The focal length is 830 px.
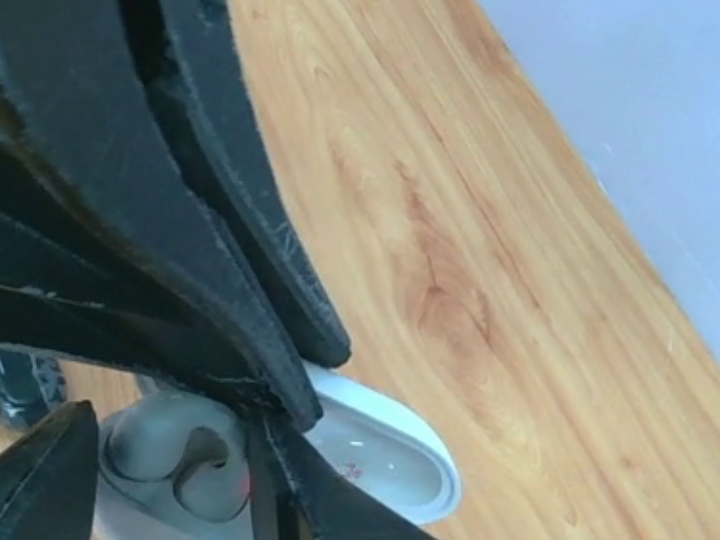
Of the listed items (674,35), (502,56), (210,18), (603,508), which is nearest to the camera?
(210,18)

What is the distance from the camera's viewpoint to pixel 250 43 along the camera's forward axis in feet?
1.794

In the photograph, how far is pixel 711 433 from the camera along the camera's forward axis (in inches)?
20.54

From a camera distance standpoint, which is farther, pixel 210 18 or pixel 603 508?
pixel 603 508

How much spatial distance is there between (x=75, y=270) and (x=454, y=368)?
380 mm

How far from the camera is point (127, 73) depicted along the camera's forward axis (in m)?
0.085

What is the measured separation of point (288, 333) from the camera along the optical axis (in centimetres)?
14.0

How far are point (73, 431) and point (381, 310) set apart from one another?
36.5 cm

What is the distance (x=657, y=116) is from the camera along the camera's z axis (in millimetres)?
540

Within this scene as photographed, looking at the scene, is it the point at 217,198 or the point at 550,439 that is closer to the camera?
the point at 217,198

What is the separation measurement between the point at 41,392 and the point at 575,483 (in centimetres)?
29.2

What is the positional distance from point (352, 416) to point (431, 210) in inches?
15.41

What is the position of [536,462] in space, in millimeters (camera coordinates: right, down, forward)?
(95, 106, 472)

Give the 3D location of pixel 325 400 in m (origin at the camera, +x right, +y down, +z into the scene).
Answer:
(-0.006, 0.023, 0.145)

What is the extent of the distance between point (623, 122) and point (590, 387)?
17.2 cm

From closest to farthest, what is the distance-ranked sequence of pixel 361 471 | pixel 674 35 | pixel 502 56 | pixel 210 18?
pixel 210 18 < pixel 361 471 < pixel 674 35 < pixel 502 56

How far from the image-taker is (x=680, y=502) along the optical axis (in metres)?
0.491

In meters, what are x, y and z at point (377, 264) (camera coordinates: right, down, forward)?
(0.008, -0.003, 0.498)

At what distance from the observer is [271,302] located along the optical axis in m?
0.133

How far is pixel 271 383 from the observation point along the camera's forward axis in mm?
132

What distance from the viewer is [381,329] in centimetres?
47.7

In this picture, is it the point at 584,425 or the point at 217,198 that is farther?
the point at 584,425

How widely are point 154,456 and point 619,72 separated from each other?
0.481 metres
